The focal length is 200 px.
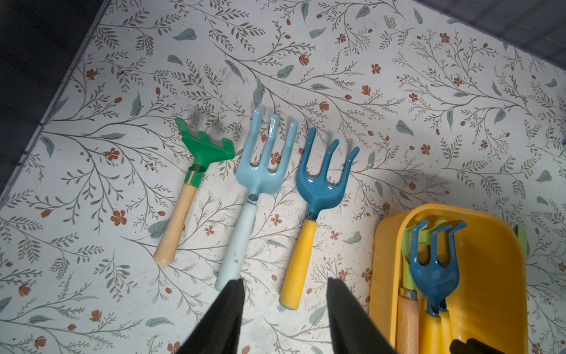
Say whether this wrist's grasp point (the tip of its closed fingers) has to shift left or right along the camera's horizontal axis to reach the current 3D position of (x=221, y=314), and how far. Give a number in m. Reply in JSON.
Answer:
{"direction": "left", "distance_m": 0.022}

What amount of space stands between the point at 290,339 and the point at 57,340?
0.862 ft

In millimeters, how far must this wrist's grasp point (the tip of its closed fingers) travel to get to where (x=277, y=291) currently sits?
182

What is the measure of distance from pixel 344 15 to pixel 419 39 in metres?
0.13

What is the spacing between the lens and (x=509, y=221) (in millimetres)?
308

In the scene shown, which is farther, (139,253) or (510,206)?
(510,206)

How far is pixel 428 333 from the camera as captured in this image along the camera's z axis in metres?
0.25

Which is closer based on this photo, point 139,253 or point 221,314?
point 221,314

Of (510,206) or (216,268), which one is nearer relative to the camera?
(216,268)

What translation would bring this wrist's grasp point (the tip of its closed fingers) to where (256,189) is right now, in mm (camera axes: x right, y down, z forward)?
(-34, -35, 166)

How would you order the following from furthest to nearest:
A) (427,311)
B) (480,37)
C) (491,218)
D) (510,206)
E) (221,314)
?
(480,37), (510,206), (427,311), (491,218), (221,314)

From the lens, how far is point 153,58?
27.3cm

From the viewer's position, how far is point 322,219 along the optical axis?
0.27m

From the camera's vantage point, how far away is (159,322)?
0.23 metres

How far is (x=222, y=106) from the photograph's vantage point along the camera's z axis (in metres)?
0.28

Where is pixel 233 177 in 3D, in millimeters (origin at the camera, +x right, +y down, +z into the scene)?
(-65, 1, 266)

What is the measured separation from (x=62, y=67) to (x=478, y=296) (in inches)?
26.41

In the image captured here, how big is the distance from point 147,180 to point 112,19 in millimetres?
217

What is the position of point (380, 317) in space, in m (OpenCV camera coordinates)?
(0.114, 0.153, 0.230)

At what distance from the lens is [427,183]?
11.80 inches

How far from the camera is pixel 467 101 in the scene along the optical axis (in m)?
0.33

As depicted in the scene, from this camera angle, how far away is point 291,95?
291mm

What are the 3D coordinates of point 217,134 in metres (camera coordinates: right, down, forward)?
(-0.088, -0.054, 0.271)

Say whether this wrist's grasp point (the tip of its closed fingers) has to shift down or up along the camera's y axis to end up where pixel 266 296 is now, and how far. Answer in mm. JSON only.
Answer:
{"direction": "down", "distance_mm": 91}

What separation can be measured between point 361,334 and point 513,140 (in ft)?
1.50

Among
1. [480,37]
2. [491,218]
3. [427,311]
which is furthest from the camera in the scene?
[480,37]

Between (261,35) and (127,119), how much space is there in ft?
0.71
